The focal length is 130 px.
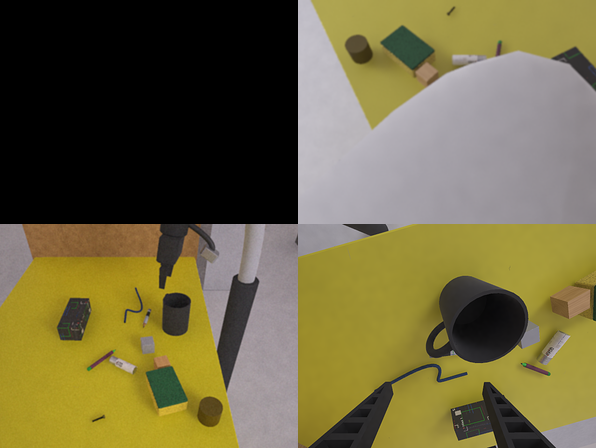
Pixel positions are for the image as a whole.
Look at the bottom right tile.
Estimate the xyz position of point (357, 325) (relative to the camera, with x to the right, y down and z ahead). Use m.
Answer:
(-0.133, -0.015, 0.200)

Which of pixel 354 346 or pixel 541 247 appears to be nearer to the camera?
pixel 541 247

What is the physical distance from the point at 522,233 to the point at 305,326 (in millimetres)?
319

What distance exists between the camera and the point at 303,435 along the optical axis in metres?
0.309

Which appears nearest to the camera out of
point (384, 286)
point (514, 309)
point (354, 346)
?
point (514, 309)

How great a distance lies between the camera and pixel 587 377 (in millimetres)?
355

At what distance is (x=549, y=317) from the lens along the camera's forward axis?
24.2cm

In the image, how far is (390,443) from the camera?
0.379 meters

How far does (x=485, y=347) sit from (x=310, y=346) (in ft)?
0.847

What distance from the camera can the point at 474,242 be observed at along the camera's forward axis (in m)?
0.169

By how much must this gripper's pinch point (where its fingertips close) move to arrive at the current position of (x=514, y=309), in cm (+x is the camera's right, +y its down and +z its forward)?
(7.6, -7.4, 1.3)

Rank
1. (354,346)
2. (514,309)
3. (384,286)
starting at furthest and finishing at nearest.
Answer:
(354,346)
(384,286)
(514,309)

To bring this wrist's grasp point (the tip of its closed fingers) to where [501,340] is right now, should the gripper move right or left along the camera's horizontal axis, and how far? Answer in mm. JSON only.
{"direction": "right", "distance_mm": 71}

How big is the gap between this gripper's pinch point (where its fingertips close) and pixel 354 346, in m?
0.171

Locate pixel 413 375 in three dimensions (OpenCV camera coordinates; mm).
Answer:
(-67, 79, 266)

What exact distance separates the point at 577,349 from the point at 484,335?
0.874ft

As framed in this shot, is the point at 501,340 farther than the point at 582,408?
No

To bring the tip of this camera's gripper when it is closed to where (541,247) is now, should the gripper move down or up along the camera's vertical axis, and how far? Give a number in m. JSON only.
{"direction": "up", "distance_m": 0.168}

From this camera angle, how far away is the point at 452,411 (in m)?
0.330

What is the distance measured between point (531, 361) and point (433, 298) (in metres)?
0.251

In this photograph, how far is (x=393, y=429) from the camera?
1.139ft

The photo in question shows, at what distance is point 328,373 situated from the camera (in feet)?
0.772

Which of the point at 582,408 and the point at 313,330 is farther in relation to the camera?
the point at 582,408

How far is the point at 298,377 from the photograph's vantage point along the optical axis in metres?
0.230

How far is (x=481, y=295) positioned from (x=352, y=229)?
39.56 inches

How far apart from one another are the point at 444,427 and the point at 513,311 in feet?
1.246

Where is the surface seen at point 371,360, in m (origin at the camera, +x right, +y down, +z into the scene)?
(-0.131, 0.043, 0.234)
